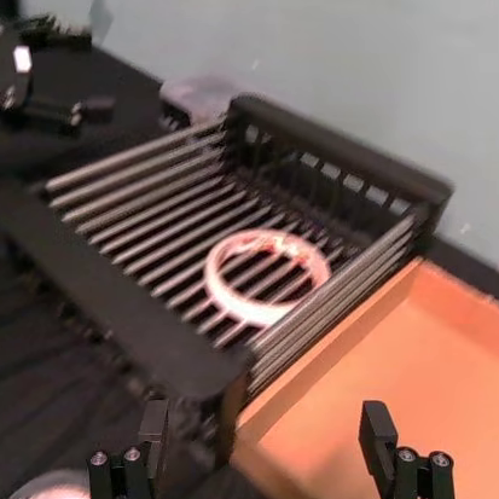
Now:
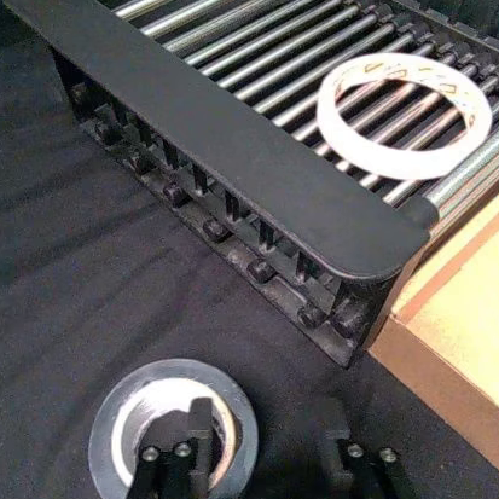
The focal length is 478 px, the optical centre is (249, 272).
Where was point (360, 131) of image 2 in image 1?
[238, 287]
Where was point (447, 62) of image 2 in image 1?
[306, 236]
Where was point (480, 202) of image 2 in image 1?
[309, 344]
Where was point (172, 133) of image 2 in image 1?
[82, 300]
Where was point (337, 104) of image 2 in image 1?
[221, 268]
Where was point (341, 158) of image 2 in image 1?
[218, 311]
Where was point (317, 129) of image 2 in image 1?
[203, 287]
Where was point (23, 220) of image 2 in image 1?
out of view
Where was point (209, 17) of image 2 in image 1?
[129, 199]
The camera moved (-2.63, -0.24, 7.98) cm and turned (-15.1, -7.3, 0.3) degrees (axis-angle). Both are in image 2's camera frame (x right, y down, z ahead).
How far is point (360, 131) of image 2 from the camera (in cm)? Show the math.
Match in image 1: (238, 287)
Lens distortion: small
Corrected for the turn = (238, 287) rotated by (15.1, 7.3, -0.3) degrees = (300, 158)
Parallax in x = 300 − 360 = -60 px
Pixels from centre = 300 − 249 = 51 px
Depth = (focal length × move right − pixels from centre × move ahead) ÷ parallax = (478 × (-2.63) − 51 × 7.98) ÷ (-60) = (-1257.14 − 406.98) ÷ (-60) = -1664.12 ÷ (-60) = 27.7 cm
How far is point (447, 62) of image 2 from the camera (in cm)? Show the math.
Match in image 1: (306, 236)
Lens distortion: small
Corrected for the turn = (306, 236) rotated by (15.1, 7.3, -0.3) degrees = (374, 100)
Parallax in x = 374 − 447 = -73 px
Pixels from centre = 374 − 249 = 125 px
Depth = (focal length × move right − pixels from centre × move ahead) ÷ parallax = (478 × (-2.63) − 125 × 7.98) ÷ (-73) = (-1257.14 − 997.5) ÷ (-73) = -2254.64 ÷ (-73) = 30.9 cm
